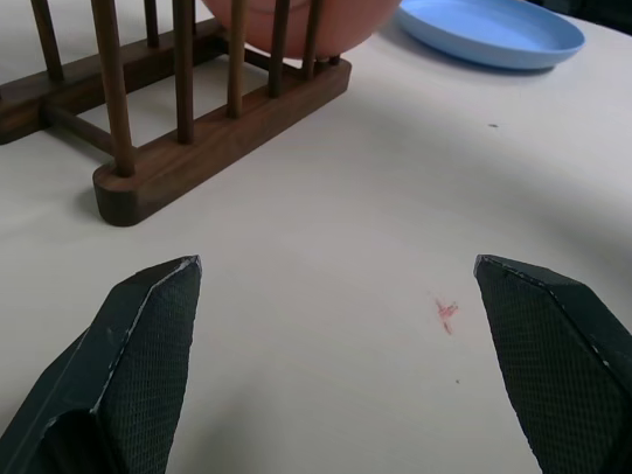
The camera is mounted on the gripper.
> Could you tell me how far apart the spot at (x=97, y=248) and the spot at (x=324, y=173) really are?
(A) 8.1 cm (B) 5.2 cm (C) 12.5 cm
(C) 12.5 cm
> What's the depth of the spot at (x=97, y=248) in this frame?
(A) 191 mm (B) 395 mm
(A) 191 mm
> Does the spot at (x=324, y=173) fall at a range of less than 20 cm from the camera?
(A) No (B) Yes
(A) No
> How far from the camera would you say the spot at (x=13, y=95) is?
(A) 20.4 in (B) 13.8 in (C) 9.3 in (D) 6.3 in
(C) 9.3 in
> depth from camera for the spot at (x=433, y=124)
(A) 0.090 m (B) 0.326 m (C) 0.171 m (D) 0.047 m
(B) 0.326 m
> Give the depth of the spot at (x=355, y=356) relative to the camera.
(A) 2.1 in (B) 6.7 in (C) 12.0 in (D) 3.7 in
(B) 6.7 in
